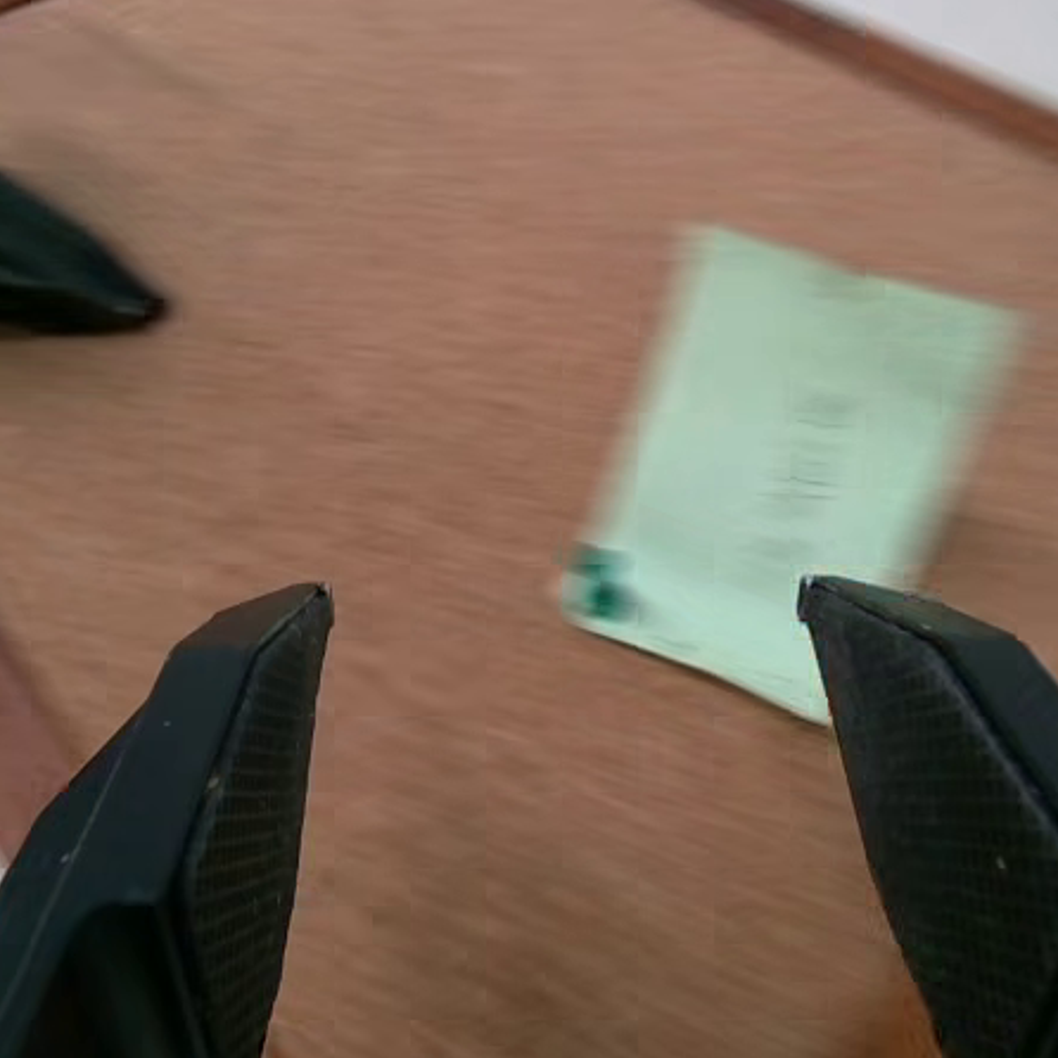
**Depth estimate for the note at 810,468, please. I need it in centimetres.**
about 16.5 centimetres

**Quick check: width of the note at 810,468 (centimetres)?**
about 5.9 centimetres

